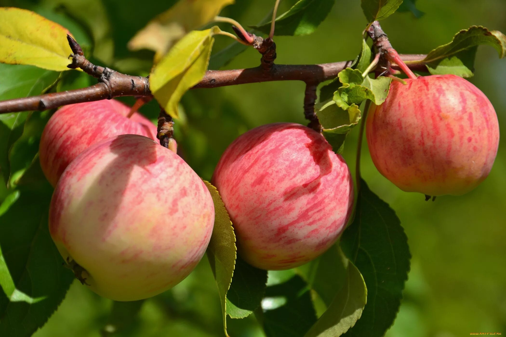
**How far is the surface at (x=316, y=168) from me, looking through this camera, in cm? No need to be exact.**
32

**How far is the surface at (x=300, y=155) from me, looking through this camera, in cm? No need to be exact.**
33

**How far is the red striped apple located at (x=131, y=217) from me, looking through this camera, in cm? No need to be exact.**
29

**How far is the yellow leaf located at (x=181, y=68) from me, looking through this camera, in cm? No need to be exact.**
26

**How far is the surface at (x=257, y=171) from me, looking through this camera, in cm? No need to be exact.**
32

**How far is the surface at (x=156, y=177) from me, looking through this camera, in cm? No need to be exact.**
30

